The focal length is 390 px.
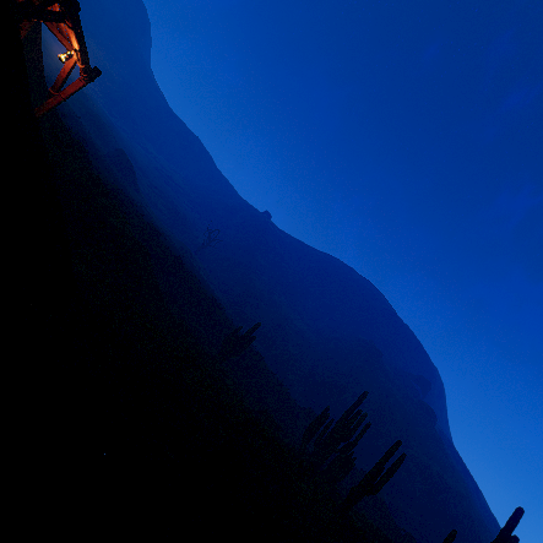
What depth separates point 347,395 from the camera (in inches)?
2217

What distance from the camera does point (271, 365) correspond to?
178 ft

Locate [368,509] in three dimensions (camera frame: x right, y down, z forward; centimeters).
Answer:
(746, 1840, 2838)

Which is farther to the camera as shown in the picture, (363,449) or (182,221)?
(182,221)

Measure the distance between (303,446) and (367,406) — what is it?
3673cm

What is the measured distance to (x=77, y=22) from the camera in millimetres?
11796

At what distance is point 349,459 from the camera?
1997 cm

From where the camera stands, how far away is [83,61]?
538 inches

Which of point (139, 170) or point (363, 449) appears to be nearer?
point (363, 449)

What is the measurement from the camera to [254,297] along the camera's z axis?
66.4 meters

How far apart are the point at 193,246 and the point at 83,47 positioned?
6061 cm

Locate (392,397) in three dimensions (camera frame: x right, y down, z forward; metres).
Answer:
(20.04, 20.97, 61.51)

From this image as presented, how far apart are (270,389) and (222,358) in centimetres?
1075

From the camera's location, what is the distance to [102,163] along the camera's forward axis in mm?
44585

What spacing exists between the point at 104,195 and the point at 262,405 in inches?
775

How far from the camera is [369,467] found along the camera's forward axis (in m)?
46.3

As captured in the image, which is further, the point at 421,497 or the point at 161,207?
the point at 161,207

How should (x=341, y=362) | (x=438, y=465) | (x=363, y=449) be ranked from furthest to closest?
(x=341, y=362), (x=438, y=465), (x=363, y=449)

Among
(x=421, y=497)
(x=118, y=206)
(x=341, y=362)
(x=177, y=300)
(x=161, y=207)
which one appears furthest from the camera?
(x=161, y=207)

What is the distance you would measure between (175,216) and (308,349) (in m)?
35.6

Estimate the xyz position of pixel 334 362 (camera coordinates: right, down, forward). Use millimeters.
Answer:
(10578, 15391, 64027)

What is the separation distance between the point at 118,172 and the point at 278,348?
32819 mm

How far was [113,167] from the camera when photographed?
183ft
